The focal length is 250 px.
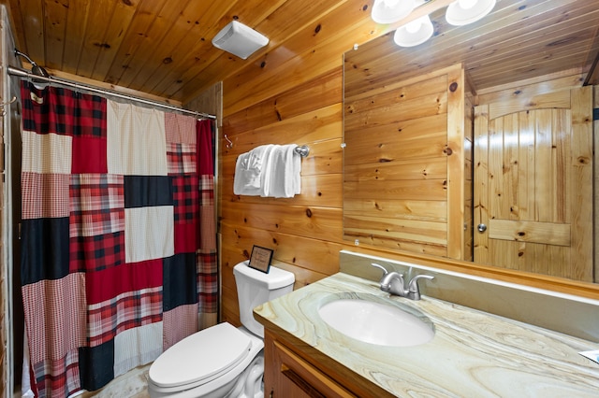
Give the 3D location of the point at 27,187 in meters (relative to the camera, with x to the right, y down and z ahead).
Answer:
(-1.40, -0.06, 1.30)

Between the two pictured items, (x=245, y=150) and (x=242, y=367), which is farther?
(x=245, y=150)

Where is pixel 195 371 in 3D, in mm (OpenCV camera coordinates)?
(-459, 759, 1111)

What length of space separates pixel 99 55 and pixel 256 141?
4.10 feet

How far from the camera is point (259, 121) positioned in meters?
1.66

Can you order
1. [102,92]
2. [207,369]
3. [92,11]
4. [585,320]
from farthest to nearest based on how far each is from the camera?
[102,92] > [92,11] > [207,369] > [585,320]

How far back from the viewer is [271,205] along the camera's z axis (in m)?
1.58

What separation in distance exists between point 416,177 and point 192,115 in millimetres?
1829

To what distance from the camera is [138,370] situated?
1722mm

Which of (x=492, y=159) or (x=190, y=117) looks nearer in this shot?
(x=492, y=159)

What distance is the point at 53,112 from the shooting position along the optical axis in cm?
139

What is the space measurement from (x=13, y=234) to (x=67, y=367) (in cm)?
83

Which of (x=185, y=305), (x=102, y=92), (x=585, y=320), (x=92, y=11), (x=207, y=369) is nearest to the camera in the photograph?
(x=585, y=320)

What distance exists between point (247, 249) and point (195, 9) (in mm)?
1428

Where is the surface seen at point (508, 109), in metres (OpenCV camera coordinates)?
(0.63, -0.27, 0.76)

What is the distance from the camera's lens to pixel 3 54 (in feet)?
3.80

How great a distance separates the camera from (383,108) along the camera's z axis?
3.51 ft

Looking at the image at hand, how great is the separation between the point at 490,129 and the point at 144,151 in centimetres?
188

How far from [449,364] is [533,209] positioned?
1.69 feet

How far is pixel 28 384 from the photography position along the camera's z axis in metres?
1.39

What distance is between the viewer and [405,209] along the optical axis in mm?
1008

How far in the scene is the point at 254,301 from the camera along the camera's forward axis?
143 cm
